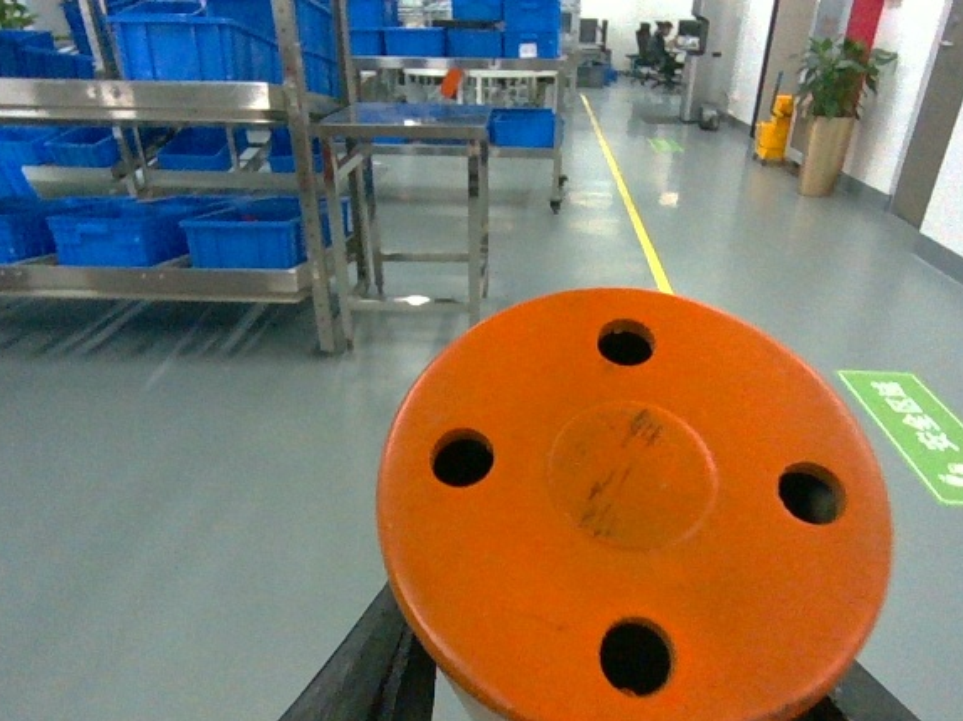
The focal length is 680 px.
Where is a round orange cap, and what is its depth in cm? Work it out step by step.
Position in the image: (629, 518)
Edge pixels: (402, 409), (864, 640)
Apparent span = sqrt((864 - 402)^2 + (640 - 409)^2) = 517 px
Real span ≈ 4.9 cm
Distance = focal length * real span / apparent span = 680 * 4.9 / 517 = 6.4 cm
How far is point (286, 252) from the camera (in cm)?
215.3
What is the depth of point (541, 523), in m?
0.065
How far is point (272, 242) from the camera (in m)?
2.139
